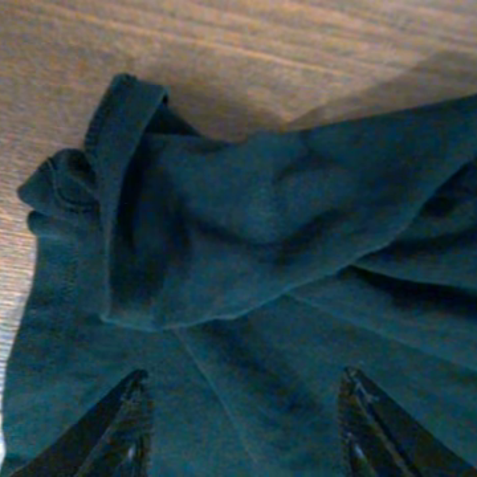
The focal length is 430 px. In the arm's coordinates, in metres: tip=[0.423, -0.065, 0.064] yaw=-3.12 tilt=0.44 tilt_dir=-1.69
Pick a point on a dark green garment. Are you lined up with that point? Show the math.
Dark green garment: pixel (425, 245)
Spot straight below the gripper: (233, 323)
Gap right in the image: about 0.073 m
Gap up in the image: about 0.030 m
Image right, in the arm's axes = (cos(yaw), sin(yaw)) = (cos(-3.12), sin(-3.12)) = (-1.000, -0.022)
Image up, in the arm's axes = (-sin(yaw), cos(yaw)) = (0.022, -1.000)
Move = gap right * image right + gap up * image up = 0.073 * (-1.000, -0.022) + 0.030 * (0.022, -1.000) = (-0.072, -0.032) m
Target = tip + move = (0.423, -0.065) + (-0.072, -0.032) = (0.351, -0.097) m
Length of the move = sqrt((-0.072)^2 + (-0.032)^2) = 0.079 m
Lined up (within 0.02 m)? 0.079 >= 0.02, so no
